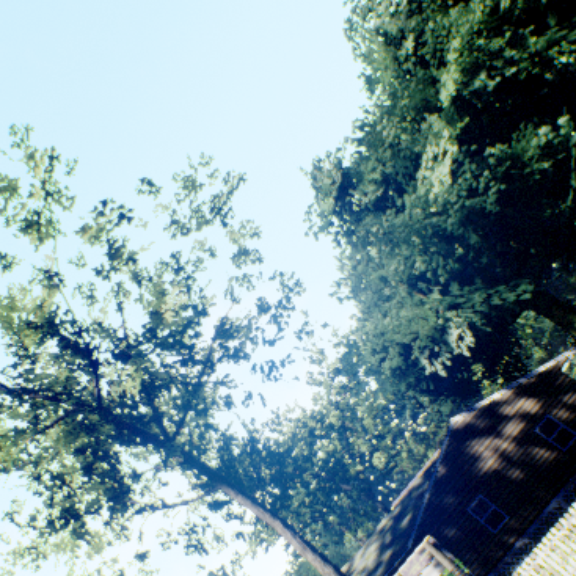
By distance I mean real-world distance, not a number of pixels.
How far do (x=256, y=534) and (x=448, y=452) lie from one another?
1038 inches

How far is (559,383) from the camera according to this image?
79.5 ft

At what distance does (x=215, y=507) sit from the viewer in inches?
908

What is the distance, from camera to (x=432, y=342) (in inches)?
1273

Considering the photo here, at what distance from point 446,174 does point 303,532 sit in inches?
1404

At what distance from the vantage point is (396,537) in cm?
2476

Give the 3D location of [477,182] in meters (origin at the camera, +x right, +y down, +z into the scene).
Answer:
(10.23, -5.43, 28.85)

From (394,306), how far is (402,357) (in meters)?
3.44

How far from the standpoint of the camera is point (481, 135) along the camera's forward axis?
1139 inches

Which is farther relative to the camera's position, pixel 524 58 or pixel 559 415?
pixel 524 58

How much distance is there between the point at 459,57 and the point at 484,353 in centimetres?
1837

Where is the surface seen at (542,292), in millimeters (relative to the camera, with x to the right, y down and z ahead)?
(17320, 552, 35294)

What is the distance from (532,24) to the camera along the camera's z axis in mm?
34347

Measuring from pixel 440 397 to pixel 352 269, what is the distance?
12211 mm

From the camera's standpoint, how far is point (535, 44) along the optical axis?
1267 inches

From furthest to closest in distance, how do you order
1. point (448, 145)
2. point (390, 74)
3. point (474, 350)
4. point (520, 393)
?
point (474, 350) > point (390, 74) > point (448, 145) > point (520, 393)

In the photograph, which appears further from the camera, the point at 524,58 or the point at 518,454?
the point at 524,58

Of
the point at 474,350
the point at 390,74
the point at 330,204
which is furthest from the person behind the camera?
the point at 330,204

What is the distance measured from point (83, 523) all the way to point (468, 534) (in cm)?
1761

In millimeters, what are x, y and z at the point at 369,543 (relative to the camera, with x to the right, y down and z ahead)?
(4793, 14926, 27425)

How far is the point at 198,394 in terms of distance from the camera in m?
17.8

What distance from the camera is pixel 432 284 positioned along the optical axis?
108 feet

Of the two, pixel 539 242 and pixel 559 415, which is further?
pixel 539 242
